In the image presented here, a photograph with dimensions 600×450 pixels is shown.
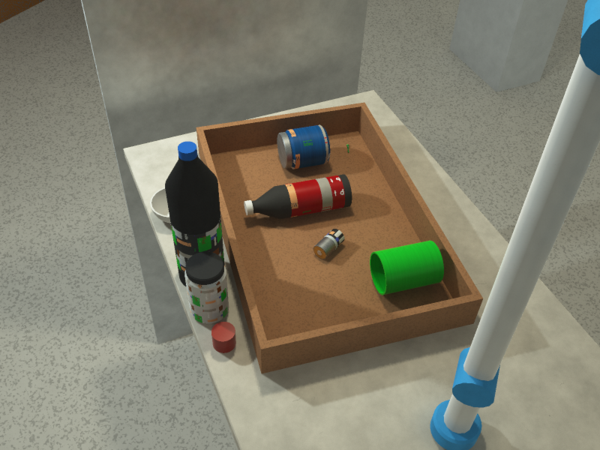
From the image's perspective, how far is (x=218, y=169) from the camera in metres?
1.458

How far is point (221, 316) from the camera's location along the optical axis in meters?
1.167

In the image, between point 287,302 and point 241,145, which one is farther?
point 241,145

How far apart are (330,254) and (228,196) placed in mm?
267

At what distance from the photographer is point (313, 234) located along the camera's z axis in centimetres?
133.0

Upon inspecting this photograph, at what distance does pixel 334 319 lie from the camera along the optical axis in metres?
1.183

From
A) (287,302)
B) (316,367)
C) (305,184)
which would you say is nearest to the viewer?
(316,367)

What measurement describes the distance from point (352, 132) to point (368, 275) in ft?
1.466

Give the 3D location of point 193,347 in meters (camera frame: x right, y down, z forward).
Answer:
(-0.368, 0.422, 2.237)

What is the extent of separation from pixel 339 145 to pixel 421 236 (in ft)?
1.102

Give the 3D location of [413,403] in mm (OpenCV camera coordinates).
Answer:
(188, 296, 1074)

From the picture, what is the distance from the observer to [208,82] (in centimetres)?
159.7

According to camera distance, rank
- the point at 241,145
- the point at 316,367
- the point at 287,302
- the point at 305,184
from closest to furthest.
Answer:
1. the point at 316,367
2. the point at 287,302
3. the point at 305,184
4. the point at 241,145

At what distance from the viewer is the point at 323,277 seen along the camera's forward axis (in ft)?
4.108

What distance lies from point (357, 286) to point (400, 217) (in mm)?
213

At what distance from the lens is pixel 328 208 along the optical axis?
134.7cm

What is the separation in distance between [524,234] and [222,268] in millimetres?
553

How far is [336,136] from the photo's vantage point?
1.556 metres

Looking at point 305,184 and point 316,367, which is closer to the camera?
point 316,367

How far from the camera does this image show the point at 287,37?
1.603 meters

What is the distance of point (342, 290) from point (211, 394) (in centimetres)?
104.9

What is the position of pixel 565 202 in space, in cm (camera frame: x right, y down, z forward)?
(26.5, -2.3, 64.9)

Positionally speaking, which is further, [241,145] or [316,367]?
[241,145]
